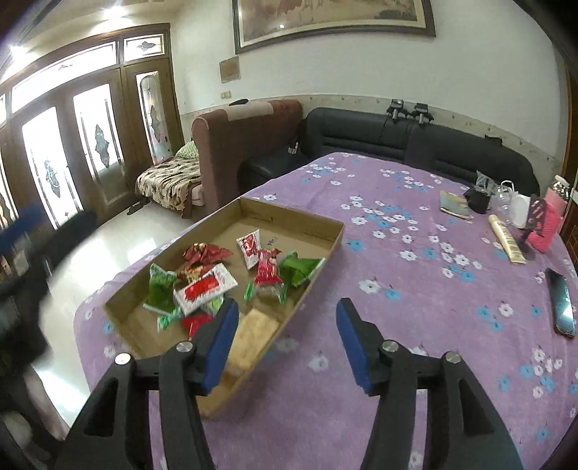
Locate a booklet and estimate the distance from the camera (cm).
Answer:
[455,204], 41.2 cm

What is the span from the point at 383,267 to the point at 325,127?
4.878ft

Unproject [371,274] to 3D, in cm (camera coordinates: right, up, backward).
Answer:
(11.3, -4.0, -28.3)

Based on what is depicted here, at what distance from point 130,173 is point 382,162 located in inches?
118.66

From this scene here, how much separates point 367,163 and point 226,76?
2293 millimetres

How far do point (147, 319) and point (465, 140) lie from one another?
1.692 m

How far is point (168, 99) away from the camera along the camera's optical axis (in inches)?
92.18

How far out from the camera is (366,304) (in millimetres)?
247

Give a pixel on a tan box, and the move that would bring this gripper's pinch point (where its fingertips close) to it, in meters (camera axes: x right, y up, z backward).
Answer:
[259, 211], offset (-0.052, 0.095, -0.258)

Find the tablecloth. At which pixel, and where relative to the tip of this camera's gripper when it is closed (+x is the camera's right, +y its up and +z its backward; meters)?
(415, 289), offset (0.168, -0.023, -0.124)

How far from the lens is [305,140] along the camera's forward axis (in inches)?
62.05

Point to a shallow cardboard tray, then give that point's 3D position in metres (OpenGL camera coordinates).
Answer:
[300, 217], at (0.020, 0.043, -0.349)

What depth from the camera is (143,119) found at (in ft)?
7.125

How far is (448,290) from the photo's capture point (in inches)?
9.57

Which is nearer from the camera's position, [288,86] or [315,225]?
[315,225]

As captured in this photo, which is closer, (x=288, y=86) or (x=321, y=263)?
(x=321, y=263)

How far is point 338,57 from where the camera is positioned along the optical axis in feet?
4.143

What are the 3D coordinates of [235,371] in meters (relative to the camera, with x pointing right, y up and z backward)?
(-0.049, -0.119, -0.181)

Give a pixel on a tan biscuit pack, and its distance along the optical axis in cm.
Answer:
(255, 334), 20.9 cm

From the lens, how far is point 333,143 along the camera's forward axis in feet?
4.815

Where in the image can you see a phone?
[562,306]

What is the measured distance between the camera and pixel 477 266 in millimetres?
266

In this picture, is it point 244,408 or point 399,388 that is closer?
point 399,388
